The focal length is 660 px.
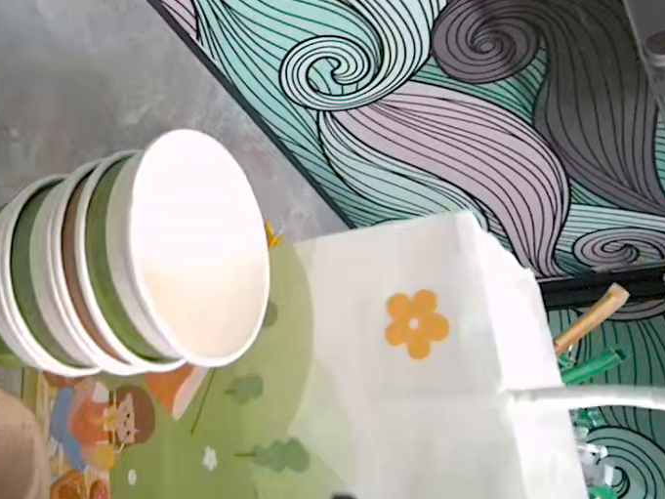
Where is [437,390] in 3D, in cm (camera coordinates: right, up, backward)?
(3.5, -4.8, -28.6)

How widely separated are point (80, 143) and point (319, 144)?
1.352 ft

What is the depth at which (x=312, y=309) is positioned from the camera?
31.5cm

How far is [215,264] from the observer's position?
272mm

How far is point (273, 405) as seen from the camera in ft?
1.034

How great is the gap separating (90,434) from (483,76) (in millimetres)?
554

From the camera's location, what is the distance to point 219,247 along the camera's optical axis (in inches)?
10.97

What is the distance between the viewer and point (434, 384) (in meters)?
0.287

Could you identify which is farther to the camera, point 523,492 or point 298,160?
point 298,160

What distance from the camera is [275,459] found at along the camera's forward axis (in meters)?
0.311

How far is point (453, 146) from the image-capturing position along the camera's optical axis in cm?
85.0

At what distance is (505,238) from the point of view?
1.009 metres

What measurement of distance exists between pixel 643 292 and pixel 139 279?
3.011ft

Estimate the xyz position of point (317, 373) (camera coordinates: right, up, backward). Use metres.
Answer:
(-0.010, -0.049, -0.308)

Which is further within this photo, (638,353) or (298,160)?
(638,353)

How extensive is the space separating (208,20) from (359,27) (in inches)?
6.01

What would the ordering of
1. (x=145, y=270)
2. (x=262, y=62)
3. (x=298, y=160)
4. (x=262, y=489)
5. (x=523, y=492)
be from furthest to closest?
(x=298, y=160)
(x=262, y=62)
(x=262, y=489)
(x=523, y=492)
(x=145, y=270)

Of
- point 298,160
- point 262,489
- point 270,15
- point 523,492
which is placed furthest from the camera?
point 298,160

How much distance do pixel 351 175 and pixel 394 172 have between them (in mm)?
51

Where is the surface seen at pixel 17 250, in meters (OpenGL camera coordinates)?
(-0.130, -0.003, -0.255)

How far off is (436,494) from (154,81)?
409 mm

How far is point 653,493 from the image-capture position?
949mm

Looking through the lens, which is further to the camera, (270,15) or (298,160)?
(298,160)
